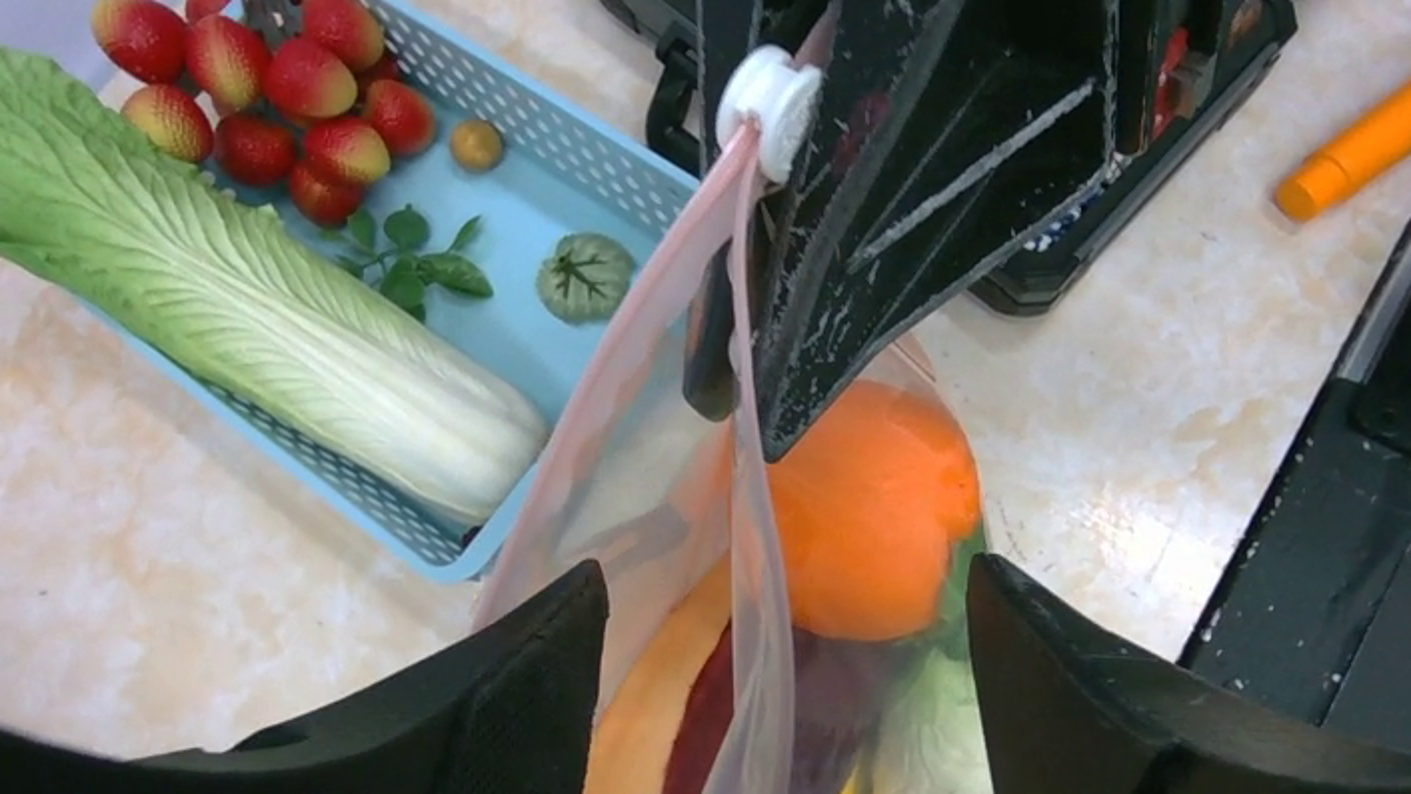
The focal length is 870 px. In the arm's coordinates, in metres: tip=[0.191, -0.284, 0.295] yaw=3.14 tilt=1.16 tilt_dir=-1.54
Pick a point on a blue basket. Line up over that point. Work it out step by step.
Blue basket: at (580, 179)
Where the gripper would land: (821, 635)
Offset right in the image ~ -0.135 m
Offset up in the image ~ 0.260 m
Image right, in the arm's axes = (cos(yaw), sin(yaw)) = (cos(3.14), sin(3.14)) = (-1.000, 0.002)
Image up, in the arm's axes = (-sin(yaw), cos(yaw)) = (-0.002, -1.000)
Move = offset right * image right + offset up * image up = -0.135 * (-1.000, 0.002) + 0.260 * (-0.002, -1.000) = (0.134, -0.260) m
New position = tip + move = (0.191, -0.284) + (0.134, -0.260) = (0.325, -0.544) m
Distance to move = sqrt(0.134**2 + (-0.260)**2) = 0.292 m
Already lined up (within 0.02 m)? 0.292 >= 0.02, so no
